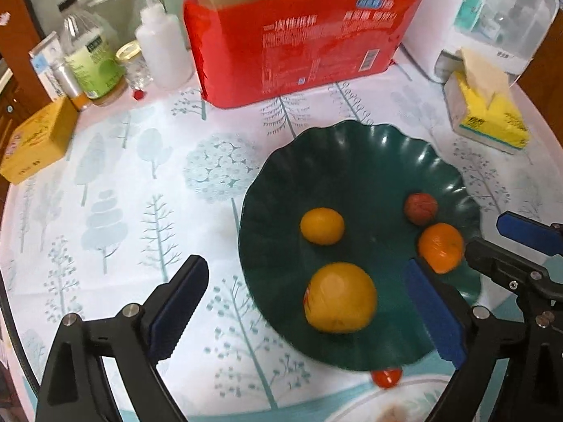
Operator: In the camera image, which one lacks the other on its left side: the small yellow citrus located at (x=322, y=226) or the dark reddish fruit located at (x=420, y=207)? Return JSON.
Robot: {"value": "the small yellow citrus"}
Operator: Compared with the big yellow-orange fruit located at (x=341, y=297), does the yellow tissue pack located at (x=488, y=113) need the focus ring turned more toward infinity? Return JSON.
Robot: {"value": "yes"}
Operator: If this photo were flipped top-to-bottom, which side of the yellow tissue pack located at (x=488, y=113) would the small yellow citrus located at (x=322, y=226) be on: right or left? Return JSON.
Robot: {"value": "left"}
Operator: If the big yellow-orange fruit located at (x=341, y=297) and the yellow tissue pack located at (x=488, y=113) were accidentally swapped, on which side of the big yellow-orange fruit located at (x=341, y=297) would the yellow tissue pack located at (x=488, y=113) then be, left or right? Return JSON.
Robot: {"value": "left"}
